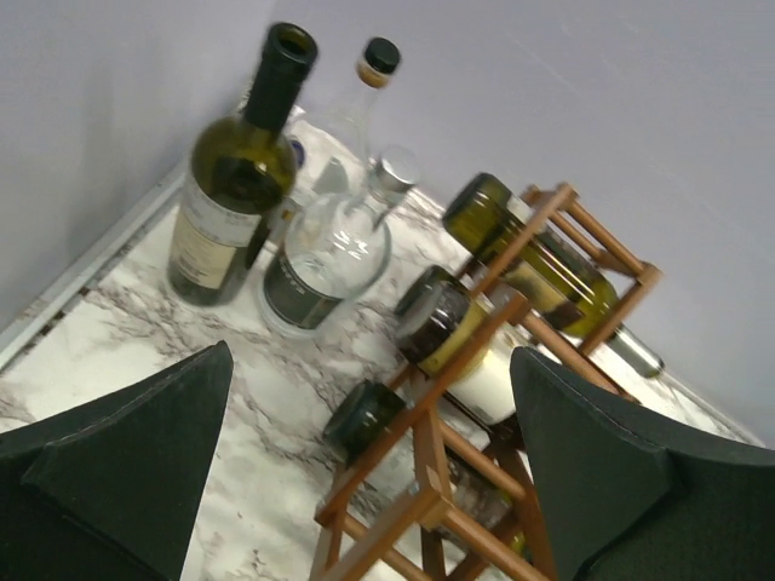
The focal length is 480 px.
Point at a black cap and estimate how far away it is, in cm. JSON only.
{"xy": [380, 53], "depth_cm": 35.1}
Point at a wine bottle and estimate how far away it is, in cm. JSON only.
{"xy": [566, 289], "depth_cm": 47.6}
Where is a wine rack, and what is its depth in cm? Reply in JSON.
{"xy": [426, 505], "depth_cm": 24.3}
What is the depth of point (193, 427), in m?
0.120
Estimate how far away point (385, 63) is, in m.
0.352
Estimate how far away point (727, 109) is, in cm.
48.5
